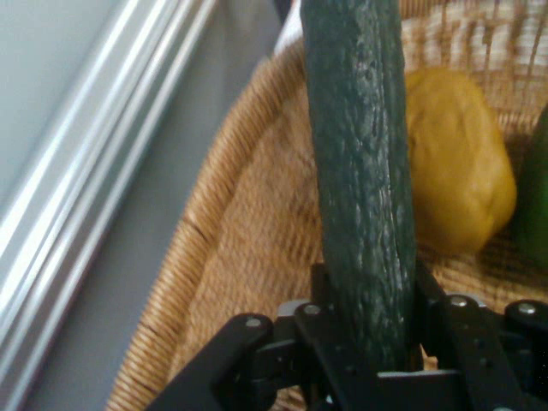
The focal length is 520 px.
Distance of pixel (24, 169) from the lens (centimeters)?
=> 32.1
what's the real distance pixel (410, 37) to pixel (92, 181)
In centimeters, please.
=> 20.9
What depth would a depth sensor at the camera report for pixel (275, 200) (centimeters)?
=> 26.7
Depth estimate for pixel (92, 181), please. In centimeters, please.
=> 32.4
